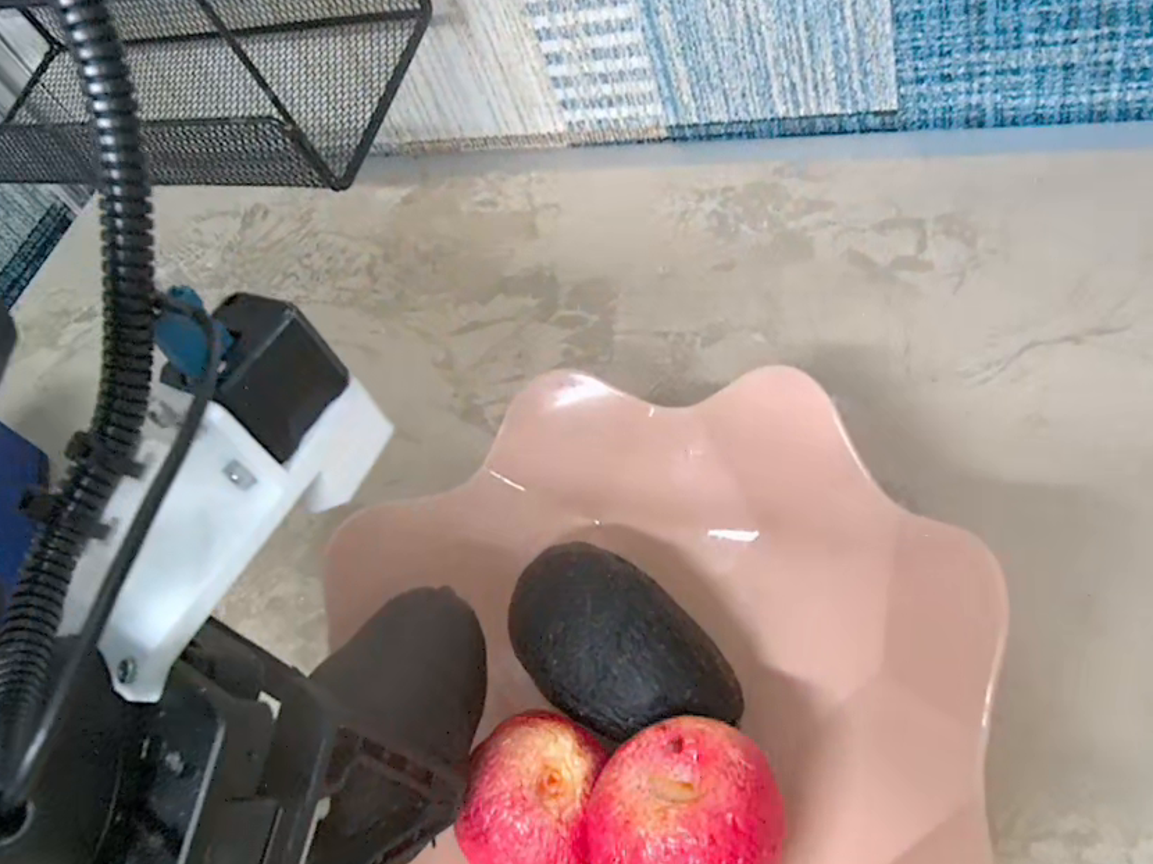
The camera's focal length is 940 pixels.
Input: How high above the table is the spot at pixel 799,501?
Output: About 4.0 cm
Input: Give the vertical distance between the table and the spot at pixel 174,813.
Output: About 16.2 cm
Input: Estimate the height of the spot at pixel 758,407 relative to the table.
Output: About 5.9 cm
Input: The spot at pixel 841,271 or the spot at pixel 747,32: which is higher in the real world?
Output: The spot at pixel 747,32
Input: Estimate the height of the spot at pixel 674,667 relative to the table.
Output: About 5.0 cm
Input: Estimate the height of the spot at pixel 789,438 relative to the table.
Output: About 5.4 cm
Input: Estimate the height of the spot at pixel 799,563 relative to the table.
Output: About 2.7 cm
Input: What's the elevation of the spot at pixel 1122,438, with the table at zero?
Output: About 0.0 cm
